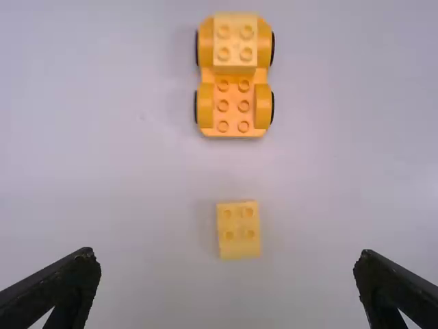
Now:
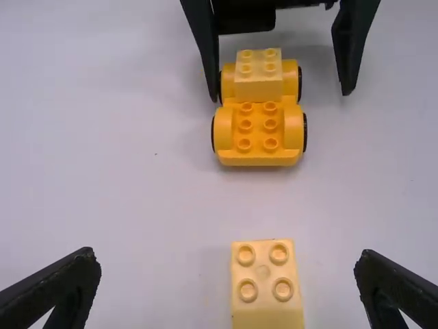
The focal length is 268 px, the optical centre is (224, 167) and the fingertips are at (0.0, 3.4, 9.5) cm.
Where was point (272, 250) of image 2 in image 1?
[243, 213]
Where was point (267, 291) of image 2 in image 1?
[241, 238]
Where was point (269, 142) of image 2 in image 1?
[243, 124]
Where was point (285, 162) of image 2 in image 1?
[255, 137]
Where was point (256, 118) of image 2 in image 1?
[233, 98]
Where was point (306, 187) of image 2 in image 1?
[269, 152]
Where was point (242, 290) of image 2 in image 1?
[225, 238]
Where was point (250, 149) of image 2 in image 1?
[227, 130]
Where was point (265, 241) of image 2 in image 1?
[239, 206]
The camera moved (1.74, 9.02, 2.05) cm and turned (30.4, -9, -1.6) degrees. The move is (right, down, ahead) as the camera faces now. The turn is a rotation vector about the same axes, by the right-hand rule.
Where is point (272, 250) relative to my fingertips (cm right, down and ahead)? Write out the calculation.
In image 1: (243, 213)
Lens distortion: small
With the camera's turn undone = (243, 213) rotated by (-30.4, 9, 1.6) degrees = (295, 399)
Disparity in y = 399 - 250 = 149 px
Pixels from centre = 399 - 167 = 232 px
Depth = (focal length · move down - pixels from centre · move ahead) / disparity = (268 · 9.02 - 232 · 2.05) / 149 = (2417.36 - 475.6) / 149 = 1941.76 / 149 = 13.0 cm
Right of the camera = (x - centre x) · depth / focal length = (272 - 224) · 13.0 / 268 = 2.3 cm
Down from the camera = (y - centre y) · depth / focal length = (250 - 167) · 13.0 / 268 = 4.0 cm
Offset = (right, down, depth) - fingertips = (2.3, 4.0, 13.0) - (0.0, 3.4, 9.5) = (2.3, 0.6, 3.5) cm
Would closing now pinch that exact spot? no
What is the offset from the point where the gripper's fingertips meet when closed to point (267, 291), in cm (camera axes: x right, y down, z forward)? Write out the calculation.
In image 1: (241, 238)
Lens distortion: small
With the camera's turn undone = (241, 238) rotated by (-30.4, 9, 1.6) degrees = (295, 445)
Disparity in y = 445 - 291 = 154 px
Pixels from centre = 445 - 167 = 278 px
Depth = (focal length · move down - pixels from centre · move ahead) / disparity = (268 · 9.02 - 278 · 2.05) / 154 = (2417.36 - 569.9) / 154 = 1847.46 / 154 = 12.0 cm
Right of the camera = (x - centre x) · depth / focal length = (267 - 224) · 12.0 / 268 = 1.9 cm
Down from the camera = (y - centre y) · depth / focal length = (291 - 167) · 12.0 / 268 = 5.6 cm
Offset = (right, down, depth) - fingertips = (1.9, 5.6, 12.0) - (0.0, 3.4, 9.5) = (1.9, 2.2, 2.5) cm
Would closing now pinch that exact spot? no
